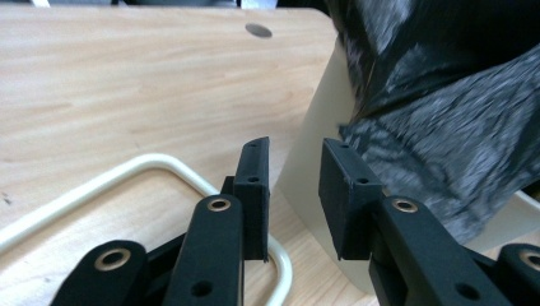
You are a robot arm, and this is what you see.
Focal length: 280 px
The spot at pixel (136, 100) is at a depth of 11 in.
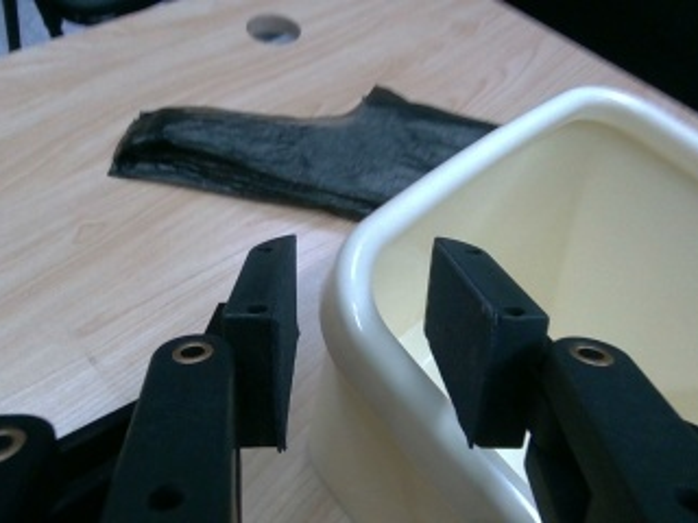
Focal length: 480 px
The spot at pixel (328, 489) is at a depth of 9 in.
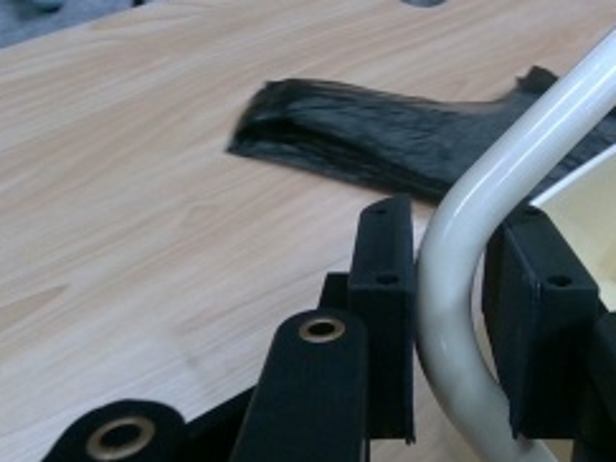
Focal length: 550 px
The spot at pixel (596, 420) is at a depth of 3 in.
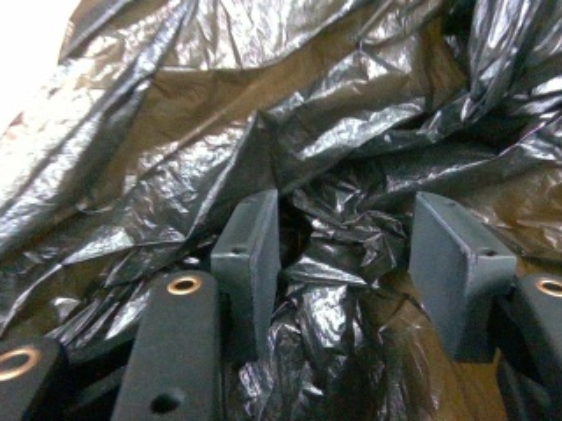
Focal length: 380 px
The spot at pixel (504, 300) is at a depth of 3 in.
